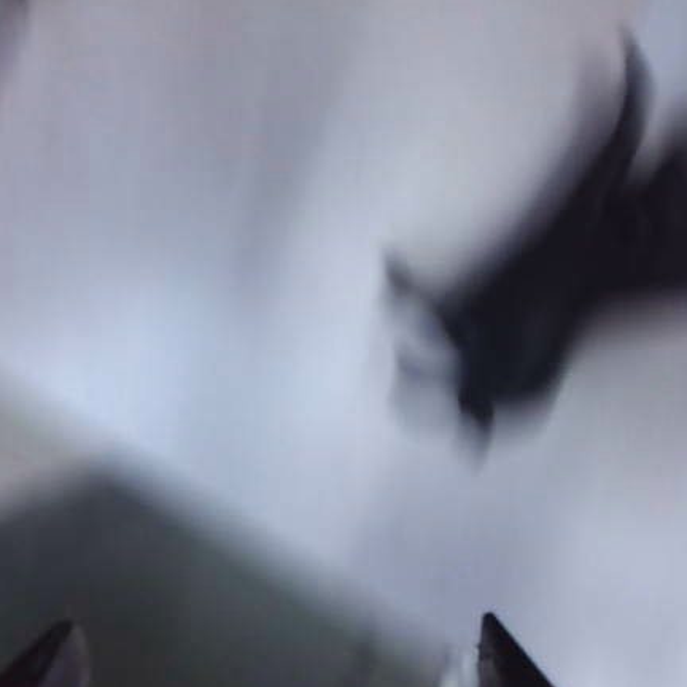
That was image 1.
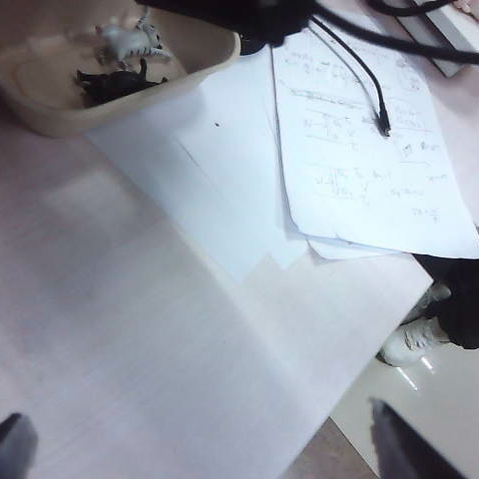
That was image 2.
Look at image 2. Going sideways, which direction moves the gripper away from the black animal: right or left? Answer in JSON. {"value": "right"}
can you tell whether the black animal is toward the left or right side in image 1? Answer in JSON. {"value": "right"}
